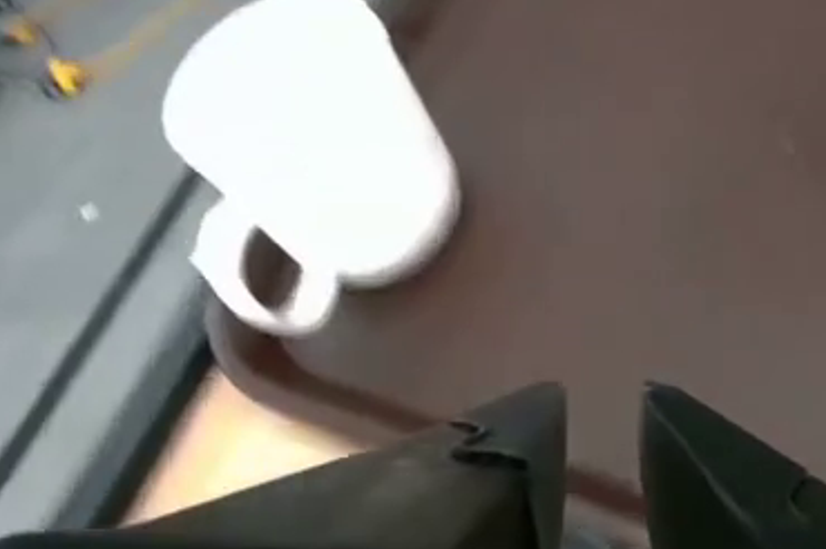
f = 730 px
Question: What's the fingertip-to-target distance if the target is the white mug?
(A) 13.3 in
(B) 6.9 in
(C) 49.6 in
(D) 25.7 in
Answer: B

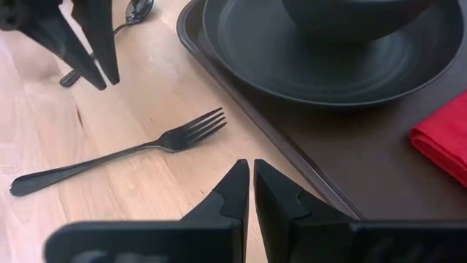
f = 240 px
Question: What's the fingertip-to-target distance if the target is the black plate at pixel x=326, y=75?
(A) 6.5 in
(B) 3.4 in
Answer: A

